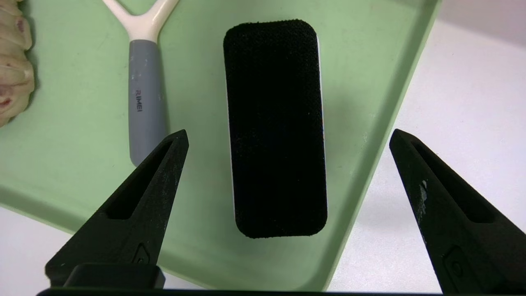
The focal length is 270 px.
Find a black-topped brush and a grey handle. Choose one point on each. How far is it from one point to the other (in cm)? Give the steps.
Black-topped brush: pixel (275, 82), depth ≈ 15.7 cm
Grey handle: pixel (142, 103), depth ≈ 16.8 cm
Offset in the image plane ≈ 8.4 cm
Depth offset = 16.8 − 15.7 = 1.1 cm
Straight-line distance = √(offset in the image plane² + depth offset²) = √(8.4² + 1.1²) = 8.5 cm
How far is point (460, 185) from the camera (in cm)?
8.3
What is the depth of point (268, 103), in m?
0.157
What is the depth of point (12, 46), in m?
0.174
